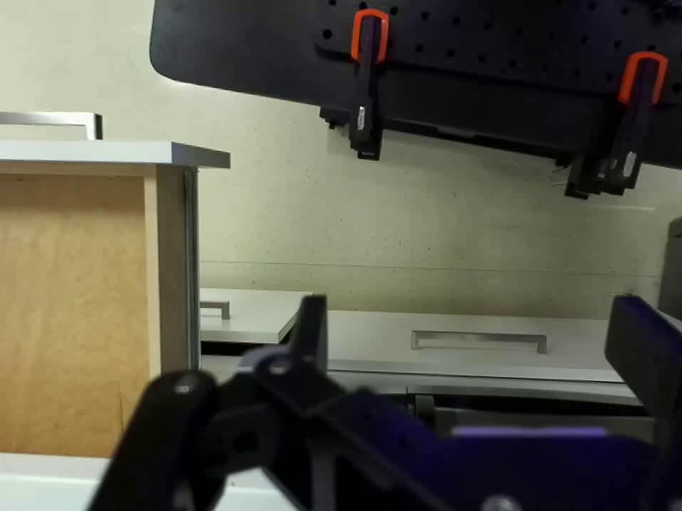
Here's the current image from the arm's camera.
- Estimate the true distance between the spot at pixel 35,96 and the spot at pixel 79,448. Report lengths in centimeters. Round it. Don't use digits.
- ninety-three centimetres
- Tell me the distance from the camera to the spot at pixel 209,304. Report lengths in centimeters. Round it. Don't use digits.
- ninety-nine centimetres
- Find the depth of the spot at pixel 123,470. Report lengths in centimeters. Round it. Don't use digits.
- nine centimetres
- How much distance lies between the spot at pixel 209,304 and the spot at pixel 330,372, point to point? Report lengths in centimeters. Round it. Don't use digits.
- twenty-seven centimetres
